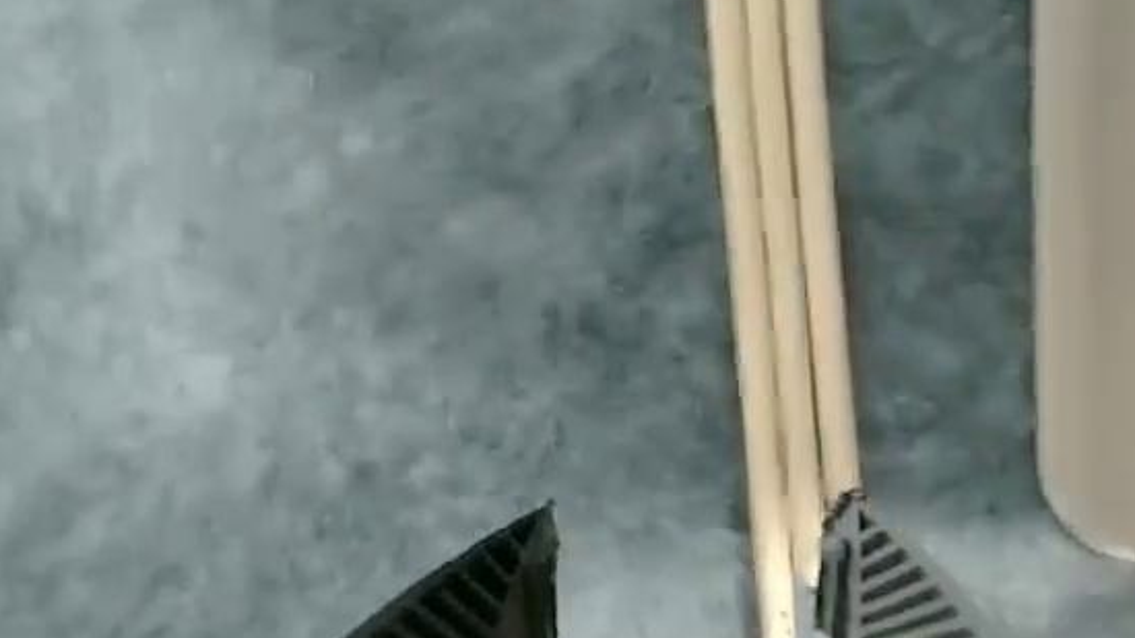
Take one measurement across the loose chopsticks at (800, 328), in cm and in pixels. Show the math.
True size ≈ 1.7 cm
Edge pixels: (736, 334), (845, 325)
Size in pixels = √((845 − 736)² + (334 − 325)²) = 109 px
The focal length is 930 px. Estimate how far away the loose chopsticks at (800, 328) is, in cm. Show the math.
Distance from the camera = focal length × true size ÷ size in pixels = 930 × 1.7 ÷ 109 = 14.5 cm
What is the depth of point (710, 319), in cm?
15.4
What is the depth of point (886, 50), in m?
0.144
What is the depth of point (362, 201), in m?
0.157
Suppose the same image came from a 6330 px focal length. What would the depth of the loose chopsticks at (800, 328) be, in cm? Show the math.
Distance from the camera = focal length × true size ÷ size in pixels = 6330 × 1.7 ÷ 109 = 98.7 cm
